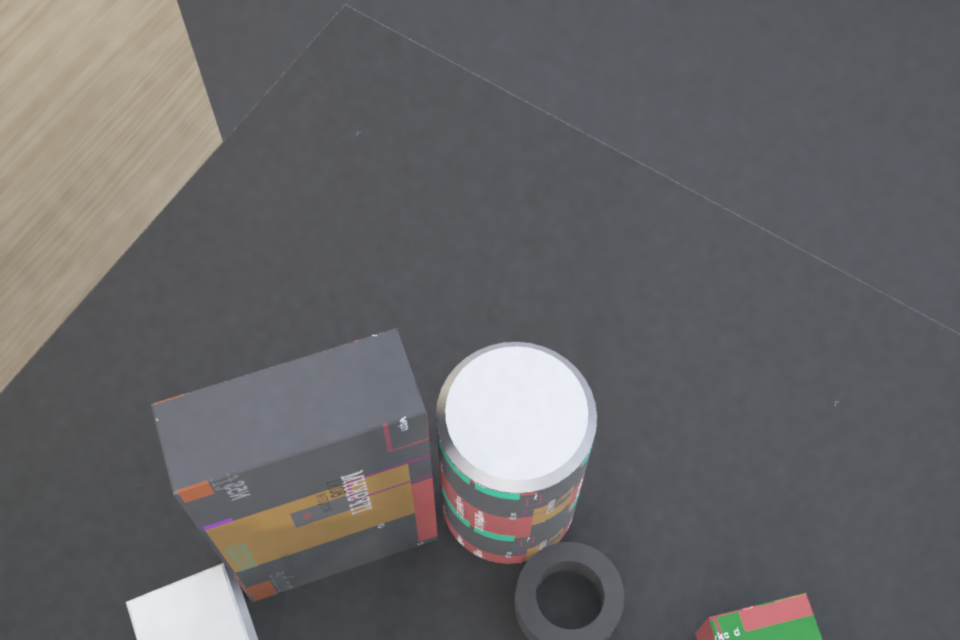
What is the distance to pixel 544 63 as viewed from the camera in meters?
1.689

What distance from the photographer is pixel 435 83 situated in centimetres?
71.5

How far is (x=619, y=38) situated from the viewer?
1.709 meters

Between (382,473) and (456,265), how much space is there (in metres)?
0.203

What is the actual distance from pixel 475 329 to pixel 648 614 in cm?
17.1

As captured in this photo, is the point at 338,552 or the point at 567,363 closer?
the point at 567,363

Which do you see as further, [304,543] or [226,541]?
[304,543]

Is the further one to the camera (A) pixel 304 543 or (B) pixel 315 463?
(A) pixel 304 543

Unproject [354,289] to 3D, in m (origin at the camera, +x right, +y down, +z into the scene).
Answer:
(-0.068, -0.016, 0.657)

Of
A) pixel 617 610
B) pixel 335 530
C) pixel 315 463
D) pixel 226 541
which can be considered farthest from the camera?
pixel 617 610

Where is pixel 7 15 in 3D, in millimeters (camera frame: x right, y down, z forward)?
(-289, -186, 747)

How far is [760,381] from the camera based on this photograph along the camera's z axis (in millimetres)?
635

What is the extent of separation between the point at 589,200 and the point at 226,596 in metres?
0.293

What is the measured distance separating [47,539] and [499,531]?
0.748ft

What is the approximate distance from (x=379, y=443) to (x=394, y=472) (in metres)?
0.038

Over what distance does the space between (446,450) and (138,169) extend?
56.4cm

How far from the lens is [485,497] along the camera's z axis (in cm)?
50.0

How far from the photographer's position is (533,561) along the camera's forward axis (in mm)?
575

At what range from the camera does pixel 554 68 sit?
1686 millimetres

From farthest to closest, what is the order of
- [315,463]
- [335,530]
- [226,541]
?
[335,530]
[226,541]
[315,463]

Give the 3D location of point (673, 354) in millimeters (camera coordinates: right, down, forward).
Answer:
(102, 18, 642)

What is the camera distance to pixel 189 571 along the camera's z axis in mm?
590

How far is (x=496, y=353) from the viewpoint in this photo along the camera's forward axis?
0.508m
